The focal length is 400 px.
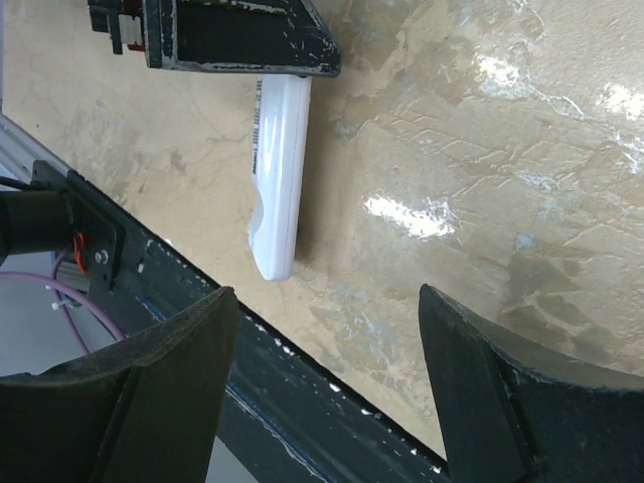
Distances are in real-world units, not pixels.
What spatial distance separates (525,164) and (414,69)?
2.82 inches

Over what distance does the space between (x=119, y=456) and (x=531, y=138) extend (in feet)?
0.59

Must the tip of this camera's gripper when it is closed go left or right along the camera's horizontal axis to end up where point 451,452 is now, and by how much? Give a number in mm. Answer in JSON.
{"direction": "right", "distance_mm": 34}

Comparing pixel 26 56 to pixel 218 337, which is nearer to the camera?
pixel 218 337

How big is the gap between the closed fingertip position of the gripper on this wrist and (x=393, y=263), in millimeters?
73

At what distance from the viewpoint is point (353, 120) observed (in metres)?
0.22

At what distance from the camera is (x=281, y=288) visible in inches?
10.38

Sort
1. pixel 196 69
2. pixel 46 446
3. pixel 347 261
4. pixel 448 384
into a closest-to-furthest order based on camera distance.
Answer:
pixel 46 446 → pixel 448 384 → pixel 196 69 → pixel 347 261

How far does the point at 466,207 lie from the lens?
18.7 centimetres

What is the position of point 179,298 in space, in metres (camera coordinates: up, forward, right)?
(-0.042, 0.328, -0.125)

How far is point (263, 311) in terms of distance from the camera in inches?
10.87

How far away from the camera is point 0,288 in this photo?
60.2 centimetres

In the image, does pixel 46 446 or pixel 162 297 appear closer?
pixel 46 446

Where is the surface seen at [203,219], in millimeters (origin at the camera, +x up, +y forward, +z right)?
(21, 303, -97)

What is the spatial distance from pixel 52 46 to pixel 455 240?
475 millimetres

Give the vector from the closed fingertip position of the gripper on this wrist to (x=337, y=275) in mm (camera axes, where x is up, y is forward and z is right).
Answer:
(2, 86, 6)

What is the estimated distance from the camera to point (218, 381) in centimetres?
12.4

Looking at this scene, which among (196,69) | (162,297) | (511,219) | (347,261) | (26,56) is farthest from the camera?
(26,56)

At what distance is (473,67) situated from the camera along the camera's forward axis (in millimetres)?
178

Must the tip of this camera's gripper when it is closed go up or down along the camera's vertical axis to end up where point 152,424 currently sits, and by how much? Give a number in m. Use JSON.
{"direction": "down", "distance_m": 0.018}

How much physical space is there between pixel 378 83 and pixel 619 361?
0.550 ft

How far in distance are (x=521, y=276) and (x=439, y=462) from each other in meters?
0.11

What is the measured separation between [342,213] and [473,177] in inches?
2.98

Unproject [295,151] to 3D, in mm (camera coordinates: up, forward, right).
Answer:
(48, 197, -17)

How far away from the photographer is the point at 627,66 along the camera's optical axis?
5.76 inches

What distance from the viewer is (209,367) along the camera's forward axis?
0.11 meters

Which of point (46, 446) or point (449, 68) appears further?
point (449, 68)
